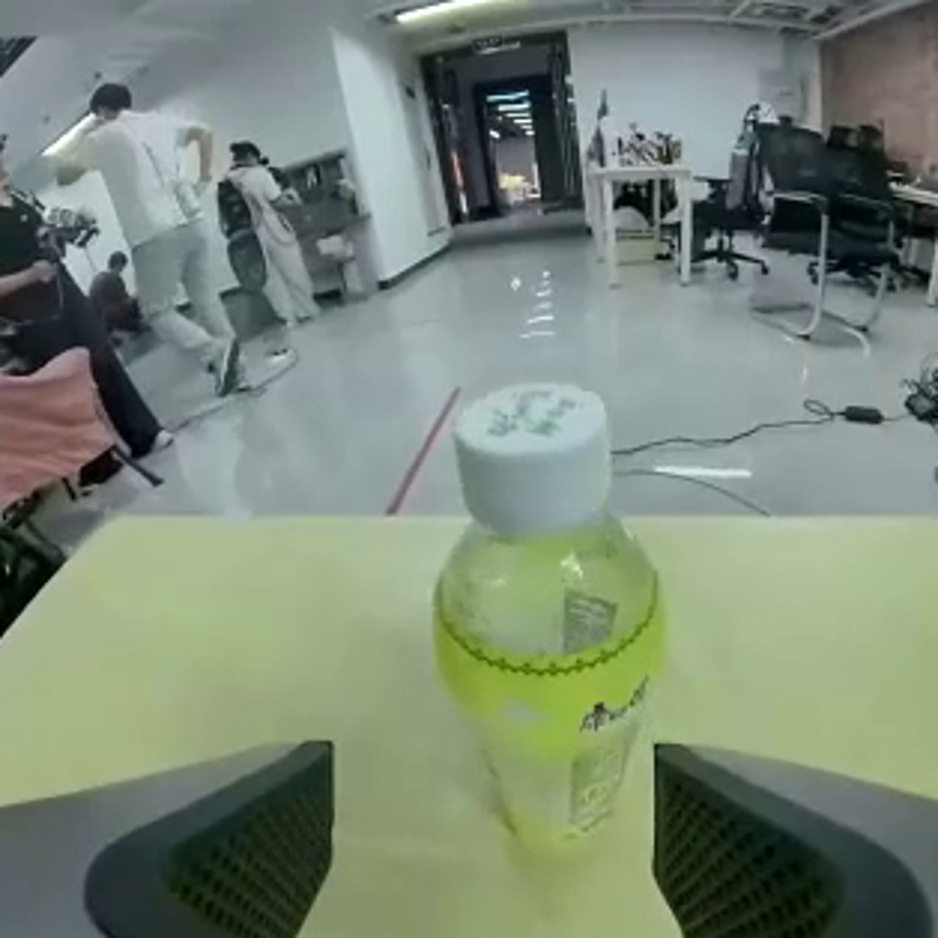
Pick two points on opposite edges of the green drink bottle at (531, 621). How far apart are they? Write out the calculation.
True size ≈ 5.3 cm
Edge pixels: (434, 621), (661, 621)
Apparent size = 661 − 434 = 227 px
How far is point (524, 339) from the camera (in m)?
2.09
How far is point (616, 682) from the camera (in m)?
0.10
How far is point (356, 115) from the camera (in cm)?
299.3
